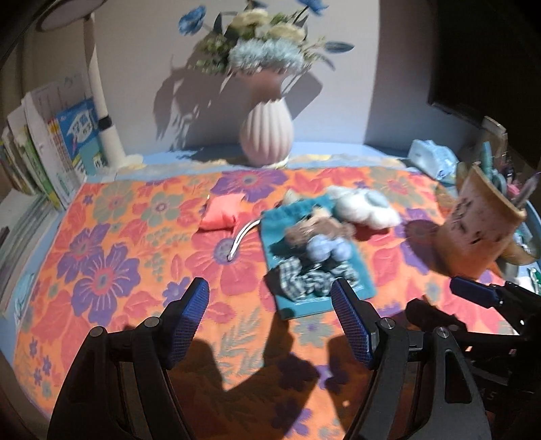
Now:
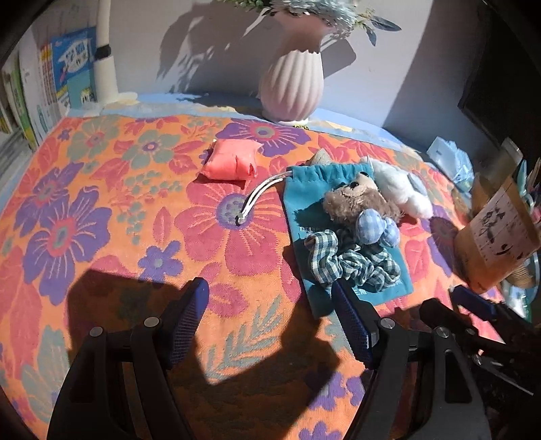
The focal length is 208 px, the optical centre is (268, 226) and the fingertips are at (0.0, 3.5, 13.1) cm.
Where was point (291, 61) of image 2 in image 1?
[258, 114]
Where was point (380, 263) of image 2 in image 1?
[340, 274]
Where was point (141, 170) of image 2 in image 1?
[157, 227]
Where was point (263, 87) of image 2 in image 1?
[242, 140]
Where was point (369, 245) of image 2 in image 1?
[323, 262]
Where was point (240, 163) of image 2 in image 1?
[225, 216]
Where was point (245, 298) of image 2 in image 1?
[234, 309]
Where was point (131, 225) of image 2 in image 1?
[155, 269]
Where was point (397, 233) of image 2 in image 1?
[346, 248]
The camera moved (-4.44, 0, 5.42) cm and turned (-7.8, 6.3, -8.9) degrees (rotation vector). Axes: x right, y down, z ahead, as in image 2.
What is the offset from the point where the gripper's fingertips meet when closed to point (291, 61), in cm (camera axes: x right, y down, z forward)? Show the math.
Match in image 1: (258, 114)
Lens distortion: too large to triangulate
Depth by eye ≈ 20.0 cm
Right of the camera ≈ 2.9 cm
Down from the camera ≈ -20.7 cm
Offset = (right, down, depth) - fingertips = (2.9, -20.7, 20.0) - (0.0, 3.5, 13.1) = (2.9, -24.2, 6.9) cm
Between the fingers? no
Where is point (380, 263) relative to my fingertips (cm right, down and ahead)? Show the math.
Match in image 1: (340, 274)
Lens distortion: too large to triangulate
Depth by eye ≈ 13.3 cm
Right of the camera ≈ 8.1 cm
Down from the camera ≈ 2.7 cm
Offset = (right, down, depth) - fingertips = (8.1, 2.7, 13.3) - (0.0, 3.5, 13.1) = (8.1, -0.8, 0.2) cm
Between the fingers? no
